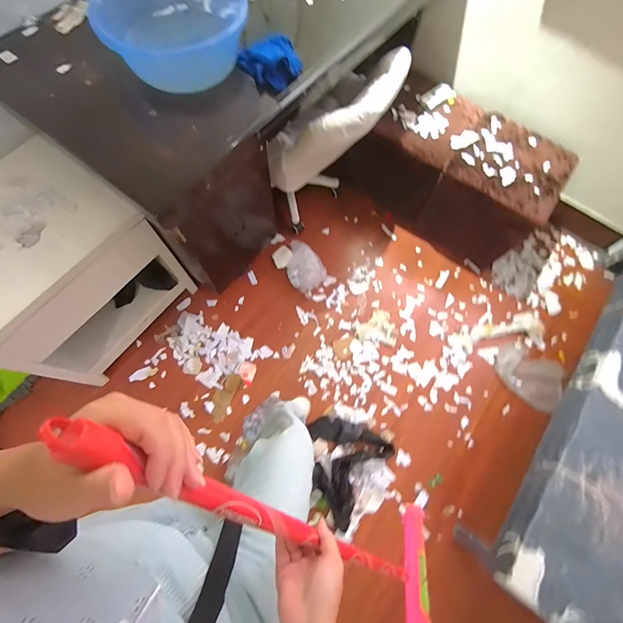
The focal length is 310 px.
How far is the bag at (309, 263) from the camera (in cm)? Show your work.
Endpoints: (305, 243), (305, 294)
Real span ~ 22.9 cm
Apparent span = 294 - 243 = 51 px
Distance = focal length * real span / apparent span = 310 * 22.9 / 51 = 139.2 cm
